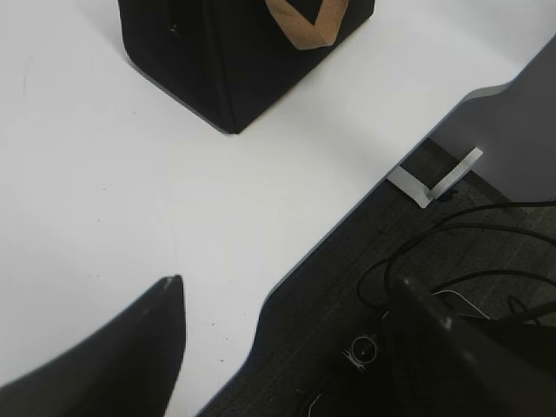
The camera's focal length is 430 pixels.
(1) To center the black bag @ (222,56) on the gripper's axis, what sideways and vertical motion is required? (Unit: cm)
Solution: left: 4 cm, up: 5 cm
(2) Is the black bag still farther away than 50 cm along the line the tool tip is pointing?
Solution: no
